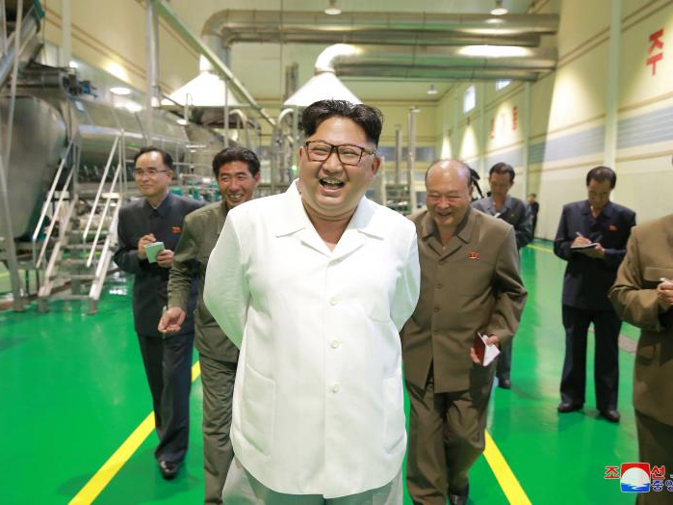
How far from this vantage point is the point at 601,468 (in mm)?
3472

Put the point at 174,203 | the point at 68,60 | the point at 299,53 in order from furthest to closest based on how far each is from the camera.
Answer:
the point at 299,53, the point at 68,60, the point at 174,203

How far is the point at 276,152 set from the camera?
12.2 m

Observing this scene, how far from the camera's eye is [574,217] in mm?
4461

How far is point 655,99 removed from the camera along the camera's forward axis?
11999 mm

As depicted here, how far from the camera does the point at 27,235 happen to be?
8.84 metres

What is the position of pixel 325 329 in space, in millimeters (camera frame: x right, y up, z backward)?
(-31, -222, -1482)

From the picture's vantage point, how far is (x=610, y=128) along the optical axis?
46.0 ft

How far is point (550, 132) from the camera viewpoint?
18.4m

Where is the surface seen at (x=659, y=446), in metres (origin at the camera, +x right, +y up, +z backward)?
(1.36, -0.82, -2.15)

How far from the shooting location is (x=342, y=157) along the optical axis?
1.55 m

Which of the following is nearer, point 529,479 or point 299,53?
point 529,479

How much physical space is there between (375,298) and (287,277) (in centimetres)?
27

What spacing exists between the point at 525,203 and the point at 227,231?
4065mm

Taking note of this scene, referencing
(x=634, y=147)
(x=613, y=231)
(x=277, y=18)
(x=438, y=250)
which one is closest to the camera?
(x=438, y=250)

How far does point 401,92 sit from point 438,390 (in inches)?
1236

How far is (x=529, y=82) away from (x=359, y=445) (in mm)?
21098

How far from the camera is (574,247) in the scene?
13.3 feet

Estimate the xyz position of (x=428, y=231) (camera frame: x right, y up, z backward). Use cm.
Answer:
(52, 12, -290)

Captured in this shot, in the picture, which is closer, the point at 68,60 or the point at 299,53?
the point at 68,60

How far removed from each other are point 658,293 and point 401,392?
3.96ft

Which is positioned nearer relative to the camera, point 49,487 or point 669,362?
point 669,362

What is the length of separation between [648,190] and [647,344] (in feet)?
39.0
